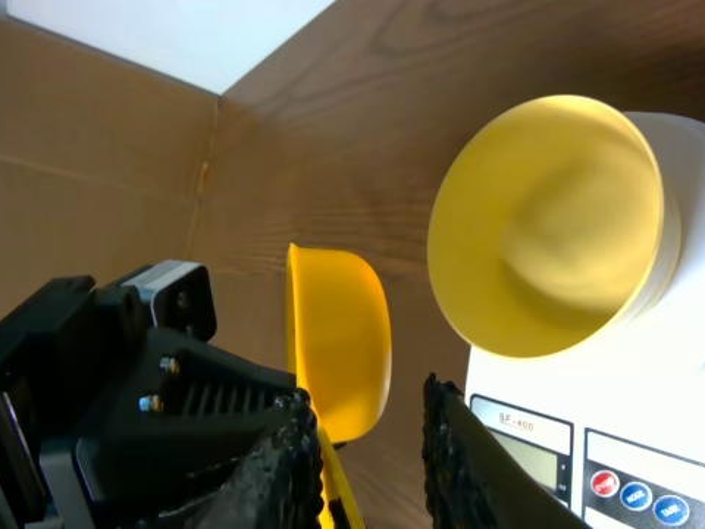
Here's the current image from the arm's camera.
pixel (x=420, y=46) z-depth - 0.435 m
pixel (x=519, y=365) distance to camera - 0.270 m
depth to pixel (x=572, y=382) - 0.242 m
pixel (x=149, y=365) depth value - 0.162 m
